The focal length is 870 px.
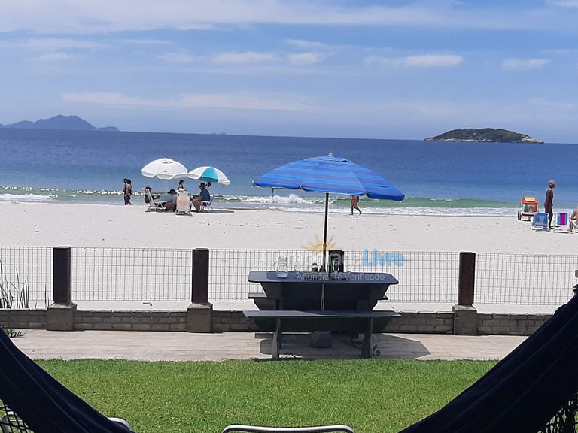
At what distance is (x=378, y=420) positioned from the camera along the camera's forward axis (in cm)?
534

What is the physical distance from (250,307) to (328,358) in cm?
231

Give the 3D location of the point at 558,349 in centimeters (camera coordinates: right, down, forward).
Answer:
(72, 35, 228)

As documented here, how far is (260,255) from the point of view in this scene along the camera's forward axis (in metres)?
15.5

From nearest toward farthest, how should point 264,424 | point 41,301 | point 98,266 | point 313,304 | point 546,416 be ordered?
point 546,416, point 264,424, point 313,304, point 41,301, point 98,266

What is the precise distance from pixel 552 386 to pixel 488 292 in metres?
9.10

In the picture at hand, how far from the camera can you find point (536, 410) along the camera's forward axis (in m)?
2.21

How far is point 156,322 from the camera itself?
8720 mm

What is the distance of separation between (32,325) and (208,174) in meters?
21.1

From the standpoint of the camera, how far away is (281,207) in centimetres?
3232

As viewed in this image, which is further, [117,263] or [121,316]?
[117,263]

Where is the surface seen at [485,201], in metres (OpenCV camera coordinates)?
(9.66, -0.72, 42.42)

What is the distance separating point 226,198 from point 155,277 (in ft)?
87.5

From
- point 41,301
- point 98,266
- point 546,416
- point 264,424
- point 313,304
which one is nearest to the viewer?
point 546,416

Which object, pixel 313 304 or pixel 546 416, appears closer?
pixel 546 416

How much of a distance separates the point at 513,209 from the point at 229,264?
24325 millimetres

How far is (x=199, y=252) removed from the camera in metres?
8.75

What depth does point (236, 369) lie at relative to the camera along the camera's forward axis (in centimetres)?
685

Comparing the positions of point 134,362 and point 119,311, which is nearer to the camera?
point 134,362

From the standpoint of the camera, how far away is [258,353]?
7771mm

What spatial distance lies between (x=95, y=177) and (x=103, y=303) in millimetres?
46425

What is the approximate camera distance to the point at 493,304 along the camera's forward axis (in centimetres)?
1033

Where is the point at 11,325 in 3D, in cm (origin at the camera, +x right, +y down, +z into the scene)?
(-271, 107, 870)
